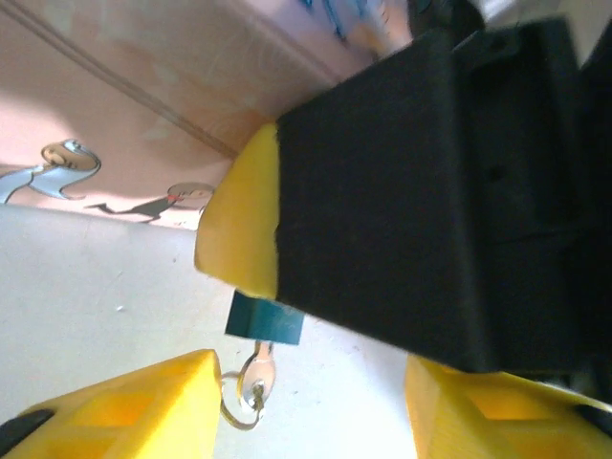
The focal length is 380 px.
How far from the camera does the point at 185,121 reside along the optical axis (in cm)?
6.9

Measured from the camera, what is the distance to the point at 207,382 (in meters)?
0.08

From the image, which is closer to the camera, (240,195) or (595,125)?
(595,125)

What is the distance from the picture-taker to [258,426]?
137 mm

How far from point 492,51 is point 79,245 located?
11.1 cm

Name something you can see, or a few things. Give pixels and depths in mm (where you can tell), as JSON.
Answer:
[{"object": "padlock", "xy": [265, 320], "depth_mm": 82}, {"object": "silvery key", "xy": [256, 378]}]

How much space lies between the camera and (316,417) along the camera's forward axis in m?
0.16

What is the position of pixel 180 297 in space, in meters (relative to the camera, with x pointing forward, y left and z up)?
(0.129, 0.043, -0.024)

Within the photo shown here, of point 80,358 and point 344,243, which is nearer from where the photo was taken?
point 344,243

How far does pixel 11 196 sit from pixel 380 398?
0.641 feet

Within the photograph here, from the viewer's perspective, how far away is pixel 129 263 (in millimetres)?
118

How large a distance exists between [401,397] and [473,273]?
0.21 meters

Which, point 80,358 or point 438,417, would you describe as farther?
point 80,358

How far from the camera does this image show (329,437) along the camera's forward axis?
0.17m

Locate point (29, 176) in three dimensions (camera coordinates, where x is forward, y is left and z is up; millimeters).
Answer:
(74, 55, 10)

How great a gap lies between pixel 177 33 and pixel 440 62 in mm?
39

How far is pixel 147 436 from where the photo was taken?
56 millimetres

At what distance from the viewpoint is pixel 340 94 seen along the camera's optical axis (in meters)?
0.07
